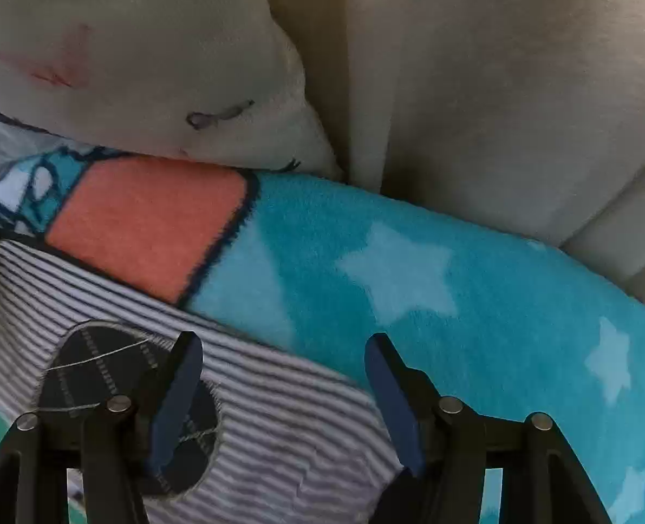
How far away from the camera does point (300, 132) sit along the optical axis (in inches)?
6.58

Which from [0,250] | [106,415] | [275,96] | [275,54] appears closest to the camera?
[106,415]

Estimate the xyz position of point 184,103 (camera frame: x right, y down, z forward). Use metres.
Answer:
(-0.058, -0.069, 0.122)

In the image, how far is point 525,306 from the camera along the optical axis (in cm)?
14.3

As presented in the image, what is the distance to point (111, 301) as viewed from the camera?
0.148 metres

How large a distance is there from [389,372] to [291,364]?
56 mm

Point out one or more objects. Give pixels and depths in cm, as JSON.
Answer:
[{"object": "turquoise star blanket", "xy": [477, 327], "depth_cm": 14.1}, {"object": "pants", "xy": [298, 425], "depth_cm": 12.7}]

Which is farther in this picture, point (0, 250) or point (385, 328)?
point (0, 250)

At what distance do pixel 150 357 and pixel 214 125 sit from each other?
0.380 ft

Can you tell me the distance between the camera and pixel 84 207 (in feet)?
0.564

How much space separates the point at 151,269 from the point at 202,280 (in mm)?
30

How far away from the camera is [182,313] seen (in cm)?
14.6

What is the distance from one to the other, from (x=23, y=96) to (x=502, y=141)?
23.0cm

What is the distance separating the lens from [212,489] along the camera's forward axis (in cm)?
11.6

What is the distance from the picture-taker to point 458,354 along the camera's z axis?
0.450ft

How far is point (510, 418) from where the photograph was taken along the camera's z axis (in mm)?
124

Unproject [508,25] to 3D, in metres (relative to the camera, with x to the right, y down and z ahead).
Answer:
(0.073, -0.086, 0.086)

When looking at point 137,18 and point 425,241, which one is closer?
point 137,18
